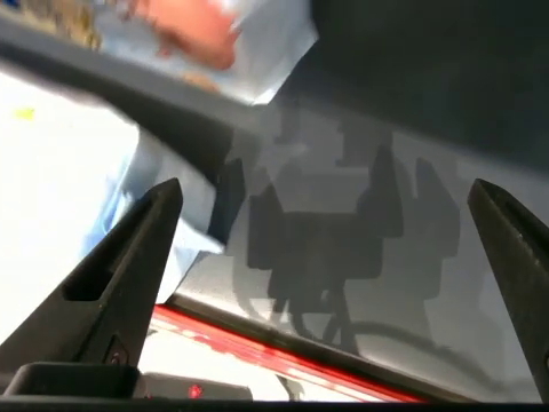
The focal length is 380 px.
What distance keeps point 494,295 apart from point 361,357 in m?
0.082

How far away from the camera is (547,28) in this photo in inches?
8.52

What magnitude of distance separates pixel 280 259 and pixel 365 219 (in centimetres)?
5.3

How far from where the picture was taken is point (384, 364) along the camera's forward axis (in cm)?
20.1

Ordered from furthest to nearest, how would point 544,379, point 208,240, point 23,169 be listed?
1. point 208,240
2. point 23,169
3. point 544,379

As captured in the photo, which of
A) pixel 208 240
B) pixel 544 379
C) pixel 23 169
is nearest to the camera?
pixel 544 379

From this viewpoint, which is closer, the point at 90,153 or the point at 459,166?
the point at 90,153

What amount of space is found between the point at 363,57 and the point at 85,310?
0.204 meters

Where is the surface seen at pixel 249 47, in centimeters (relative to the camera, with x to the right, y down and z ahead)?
(-1.1, -7.2, 17.0)

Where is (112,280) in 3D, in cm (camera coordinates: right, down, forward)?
(-3.4, 1.6, 8.2)

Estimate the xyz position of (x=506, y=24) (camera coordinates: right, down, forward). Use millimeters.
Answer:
(140, -110, 219)

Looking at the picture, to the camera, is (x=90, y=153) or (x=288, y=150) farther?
(x=288, y=150)

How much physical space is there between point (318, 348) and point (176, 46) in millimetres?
169

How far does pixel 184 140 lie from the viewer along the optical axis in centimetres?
21.7

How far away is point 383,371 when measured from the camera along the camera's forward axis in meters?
0.201

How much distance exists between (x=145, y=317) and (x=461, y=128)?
7.83 inches

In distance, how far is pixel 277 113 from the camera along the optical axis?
0.219m

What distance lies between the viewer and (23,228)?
0.113 meters

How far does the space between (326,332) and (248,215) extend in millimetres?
77

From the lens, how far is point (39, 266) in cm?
11.2

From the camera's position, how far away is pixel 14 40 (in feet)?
0.745

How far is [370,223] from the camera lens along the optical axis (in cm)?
21.2
